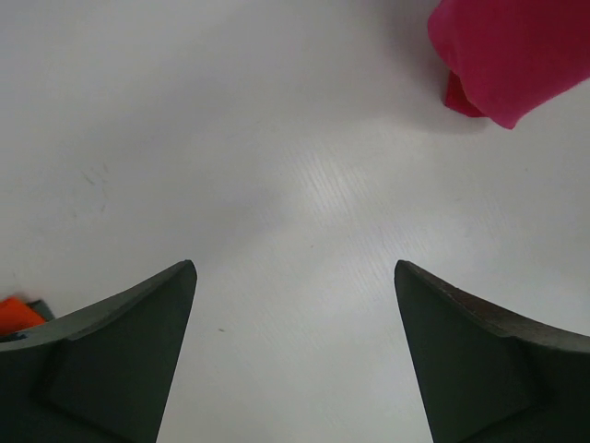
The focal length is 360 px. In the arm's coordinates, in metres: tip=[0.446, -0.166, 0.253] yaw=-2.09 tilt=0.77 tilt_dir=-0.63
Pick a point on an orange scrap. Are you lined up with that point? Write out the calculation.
Orange scrap: at (18, 315)
Where the gripper would land if it went straight down: (272, 215)
Offset right in the picture ≈ -0.248 m
Offset up in the picture ≈ -0.091 m
Picture right, in the arm's axes = (cos(yaw), sin(yaw)) = (cos(-2.09), sin(-2.09)) = (-0.496, -0.868)
Picture up, in the arm's axes = (-sin(yaw), cos(yaw)) = (0.868, -0.496)
Move = offset right · picture right + offset up · picture up = -0.248 · (-0.496, -0.868) + (-0.091) · (0.868, -0.496) = (0.044, 0.260) m
Target = tip + move = (0.446, -0.166) + (0.044, 0.260) = (0.490, 0.094) m
Length of the move = √(0.044² + 0.260²) = 0.264 m
Lined up (within 0.02 m)? 0.264 ≥ 0.02, so no
